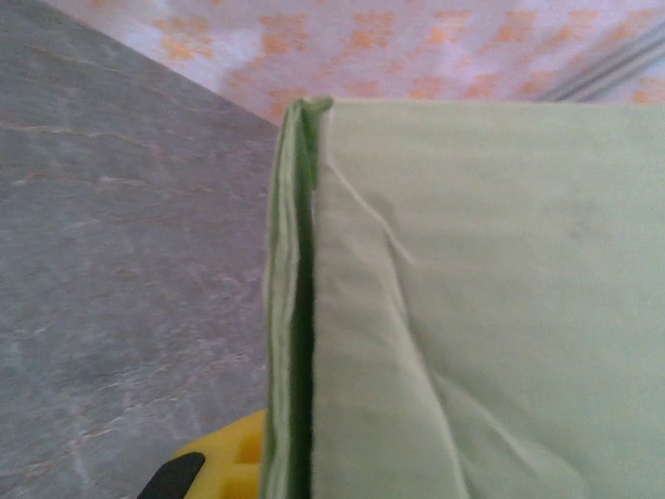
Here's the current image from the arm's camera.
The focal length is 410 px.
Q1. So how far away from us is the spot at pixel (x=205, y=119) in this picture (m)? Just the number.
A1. 0.407

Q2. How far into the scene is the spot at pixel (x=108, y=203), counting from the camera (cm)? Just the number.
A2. 27.8

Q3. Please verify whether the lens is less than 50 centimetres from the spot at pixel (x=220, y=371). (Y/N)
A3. Y

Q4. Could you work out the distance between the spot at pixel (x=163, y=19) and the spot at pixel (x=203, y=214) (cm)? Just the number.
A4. 17.4

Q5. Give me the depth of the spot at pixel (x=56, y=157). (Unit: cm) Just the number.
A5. 26.2

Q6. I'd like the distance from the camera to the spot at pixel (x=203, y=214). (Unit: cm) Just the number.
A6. 34.6

